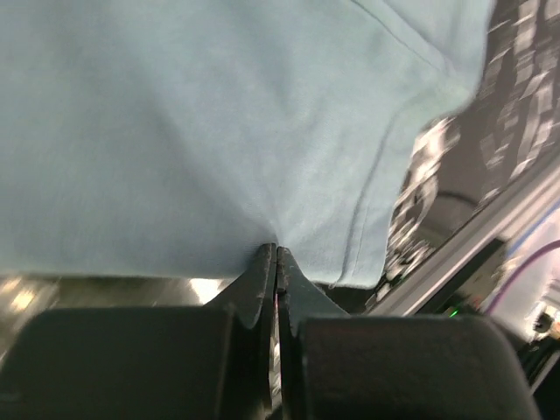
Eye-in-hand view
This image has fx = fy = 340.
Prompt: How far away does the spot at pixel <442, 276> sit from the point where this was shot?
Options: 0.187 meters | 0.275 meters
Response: 0.275 meters

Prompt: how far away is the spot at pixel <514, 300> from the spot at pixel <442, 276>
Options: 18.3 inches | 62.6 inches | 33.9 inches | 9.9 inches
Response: 9.9 inches

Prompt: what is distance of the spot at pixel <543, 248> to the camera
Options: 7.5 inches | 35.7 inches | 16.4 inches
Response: 16.4 inches

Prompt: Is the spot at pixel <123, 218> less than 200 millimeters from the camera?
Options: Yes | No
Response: Yes

